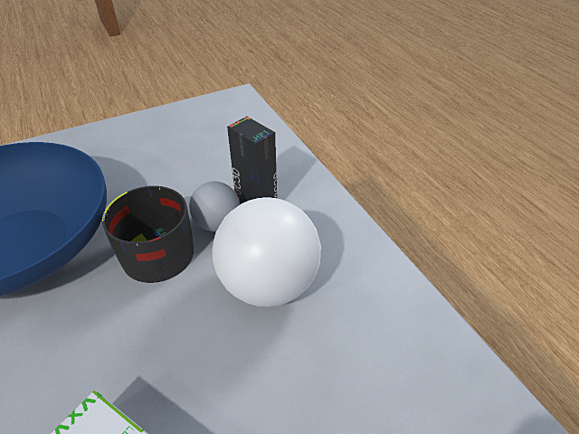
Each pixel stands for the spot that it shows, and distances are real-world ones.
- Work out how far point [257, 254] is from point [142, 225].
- 0.135m
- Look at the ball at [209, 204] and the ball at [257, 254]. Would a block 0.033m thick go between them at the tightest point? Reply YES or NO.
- NO
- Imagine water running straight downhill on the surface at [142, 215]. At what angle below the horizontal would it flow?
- 87 degrees
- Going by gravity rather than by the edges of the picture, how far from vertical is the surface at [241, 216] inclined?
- 66 degrees
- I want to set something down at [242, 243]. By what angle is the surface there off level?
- 37 degrees
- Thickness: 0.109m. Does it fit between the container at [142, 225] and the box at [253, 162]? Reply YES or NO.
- NO
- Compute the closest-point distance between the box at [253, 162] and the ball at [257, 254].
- 0.030m
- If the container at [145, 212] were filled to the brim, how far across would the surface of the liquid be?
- 0.055m
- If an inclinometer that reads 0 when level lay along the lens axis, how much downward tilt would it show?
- 45 degrees
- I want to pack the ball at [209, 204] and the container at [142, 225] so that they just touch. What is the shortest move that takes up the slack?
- 0.005m
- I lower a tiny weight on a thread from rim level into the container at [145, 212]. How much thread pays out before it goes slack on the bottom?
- 0.043m
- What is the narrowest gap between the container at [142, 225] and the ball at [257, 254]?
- 0.026m
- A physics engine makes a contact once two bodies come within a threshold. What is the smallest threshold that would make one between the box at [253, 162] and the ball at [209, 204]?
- 0.007m
